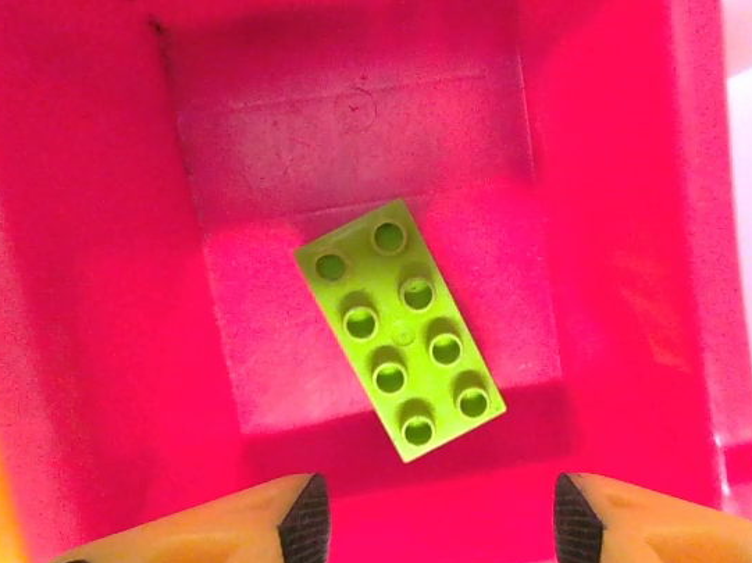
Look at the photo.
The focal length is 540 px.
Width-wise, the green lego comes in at 3.1cm.
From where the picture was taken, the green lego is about 13.7cm away.
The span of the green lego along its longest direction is 6.3cm.
